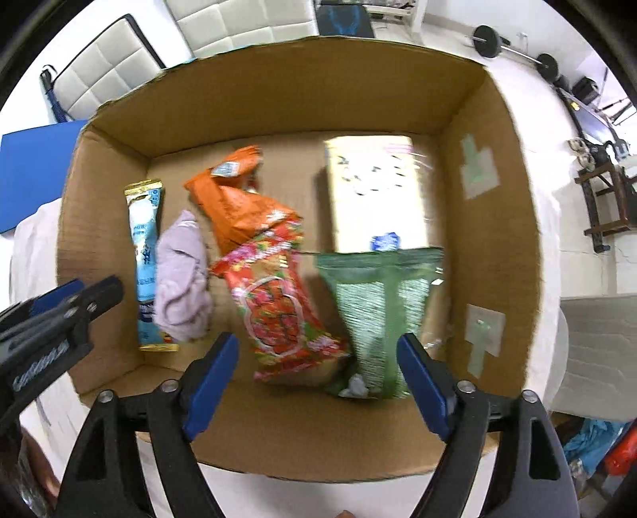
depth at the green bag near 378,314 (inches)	5.4
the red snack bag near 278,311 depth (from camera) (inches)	6.7
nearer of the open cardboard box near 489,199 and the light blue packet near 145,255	open cardboard box
